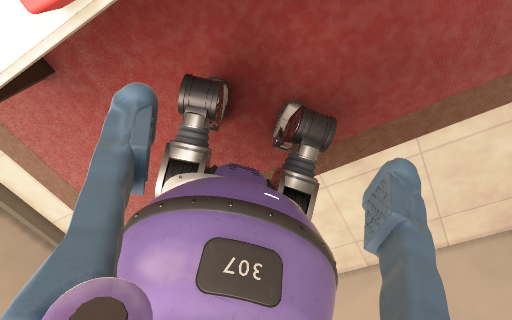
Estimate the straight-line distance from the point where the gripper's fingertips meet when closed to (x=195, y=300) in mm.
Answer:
302

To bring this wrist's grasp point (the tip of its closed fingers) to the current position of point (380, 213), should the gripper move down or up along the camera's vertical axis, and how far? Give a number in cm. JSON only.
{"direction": "down", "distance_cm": 2.6}

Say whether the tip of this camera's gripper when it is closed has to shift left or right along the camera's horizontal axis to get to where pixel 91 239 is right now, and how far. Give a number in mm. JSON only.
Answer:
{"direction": "left", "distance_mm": 42}

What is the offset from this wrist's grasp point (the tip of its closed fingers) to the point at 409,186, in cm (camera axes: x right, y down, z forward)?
(5.7, 1.7, -1.5)

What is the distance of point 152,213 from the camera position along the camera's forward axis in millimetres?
475

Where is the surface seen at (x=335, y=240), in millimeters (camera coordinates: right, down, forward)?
(453, 459, 1679)

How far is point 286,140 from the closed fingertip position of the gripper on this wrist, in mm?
833

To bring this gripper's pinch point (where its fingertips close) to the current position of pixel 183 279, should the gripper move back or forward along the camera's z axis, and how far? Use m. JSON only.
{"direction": "forward", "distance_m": 0.246}

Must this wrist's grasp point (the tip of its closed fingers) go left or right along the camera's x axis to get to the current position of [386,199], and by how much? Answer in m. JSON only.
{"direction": "right", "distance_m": 0.044}

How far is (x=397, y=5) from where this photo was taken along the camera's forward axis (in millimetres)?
987

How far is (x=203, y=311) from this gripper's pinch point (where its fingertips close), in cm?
30.0

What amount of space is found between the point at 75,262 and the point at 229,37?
1124 mm

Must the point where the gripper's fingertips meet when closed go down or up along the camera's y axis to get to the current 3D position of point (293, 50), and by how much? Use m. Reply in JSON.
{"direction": "up", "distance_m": 0.400}

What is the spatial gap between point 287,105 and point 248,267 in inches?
34.83

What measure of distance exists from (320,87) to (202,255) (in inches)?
36.53

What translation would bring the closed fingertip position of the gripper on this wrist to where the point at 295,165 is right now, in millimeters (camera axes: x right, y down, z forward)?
(111, 22, 737)

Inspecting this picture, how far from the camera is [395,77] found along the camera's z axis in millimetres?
1123

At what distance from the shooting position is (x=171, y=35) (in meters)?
1.088

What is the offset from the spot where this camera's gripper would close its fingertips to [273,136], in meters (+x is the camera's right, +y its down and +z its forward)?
(0.070, -0.096, 1.143)

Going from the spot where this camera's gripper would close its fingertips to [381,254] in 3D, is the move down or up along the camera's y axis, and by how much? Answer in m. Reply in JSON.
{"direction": "down", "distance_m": 0.040}
